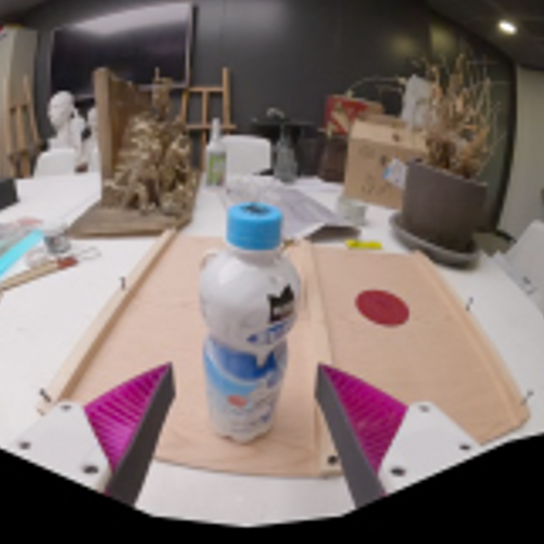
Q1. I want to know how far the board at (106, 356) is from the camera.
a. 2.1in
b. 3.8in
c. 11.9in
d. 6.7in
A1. c

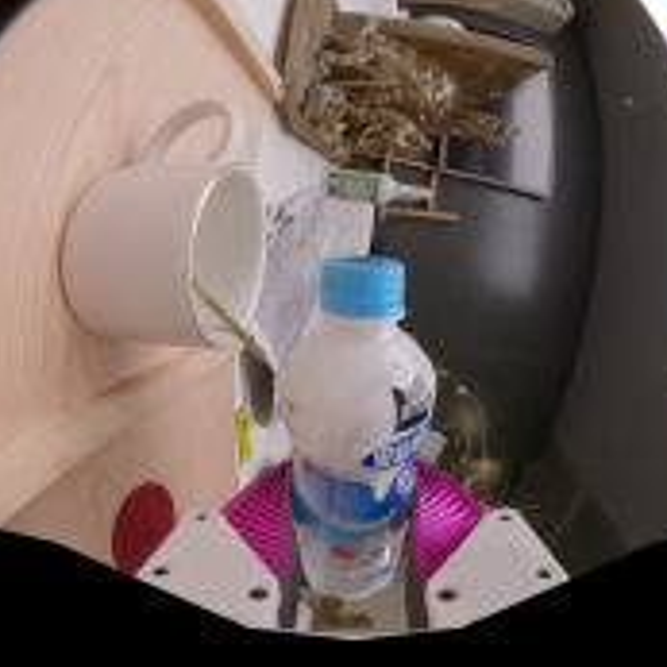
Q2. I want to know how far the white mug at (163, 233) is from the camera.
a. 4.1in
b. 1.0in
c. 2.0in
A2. a

